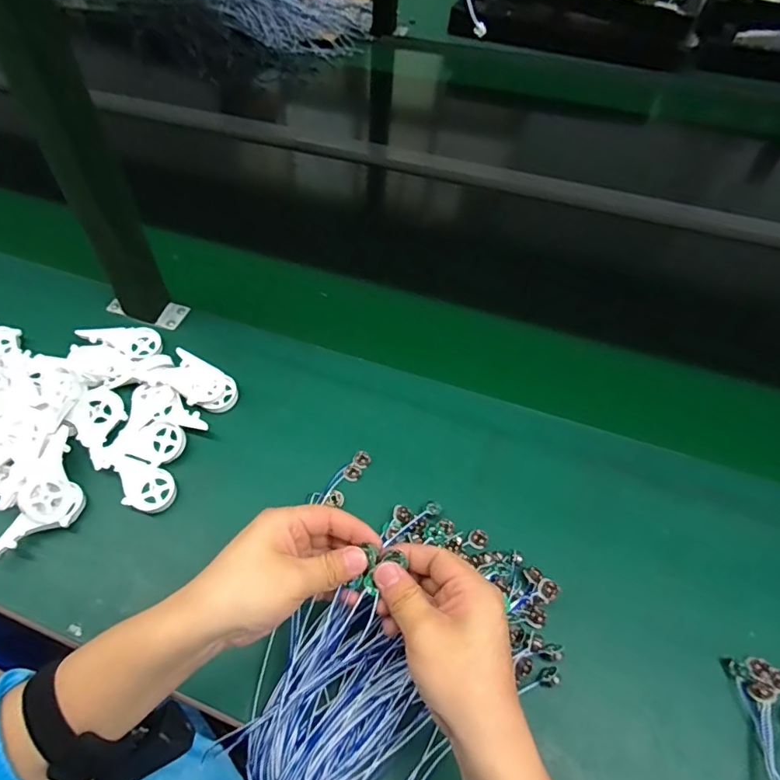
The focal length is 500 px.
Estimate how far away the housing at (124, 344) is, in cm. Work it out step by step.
Endpoints: (79, 337), (160, 335)
Physical size ≈ 9.8 cm
Size in pixels = √((160 - 79)² + (337 - 335)²) = 81 px
Distance from the camera = focal length · physical size / size in pixels = 500 · 9.8 / 81 = 60.5 cm
